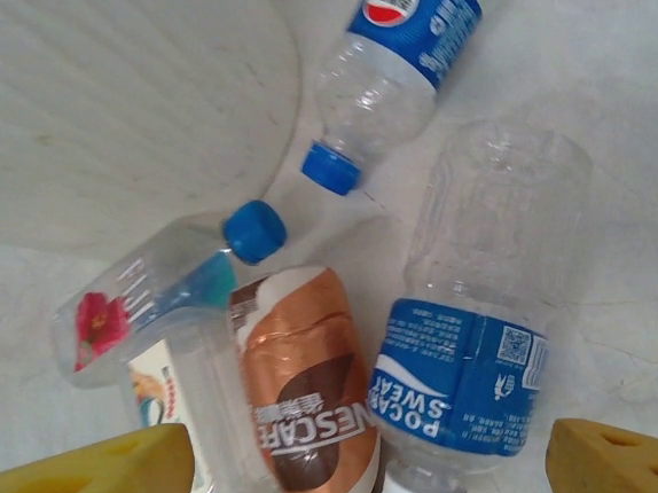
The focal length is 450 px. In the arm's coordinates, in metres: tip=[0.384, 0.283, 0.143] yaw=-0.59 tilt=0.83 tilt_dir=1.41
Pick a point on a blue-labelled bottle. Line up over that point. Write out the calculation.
Blue-labelled bottle: pixel (470, 391)
Spot straight below the gripper: (452, 430)
Error right in the image ≈ 0.007 m
Error up in the image ≈ 0.013 m
Image right, in the arm's axes = (cos(yaw), sin(yaw)) = (cos(-0.59), sin(-0.59)) = (0.831, -0.556)
Image up, in the arm's axes = (-sin(yaw), cos(yaw)) = (0.556, 0.831)
Move = error right · image right + error up · image up = 0.007 · (0.831, -0.556) + 0.013 · (0.556, 0.831) = (0.013, 0.007) m
New position = tip + move = (0.384, 0.283) + (0.013, 0.007) = (0.397, 0.290) m
Length of the move = √(0.013² + 0.007²) = 0.015 m
Lined up before the move (within 0.02 m)? 0.015 < 0.02, so yes
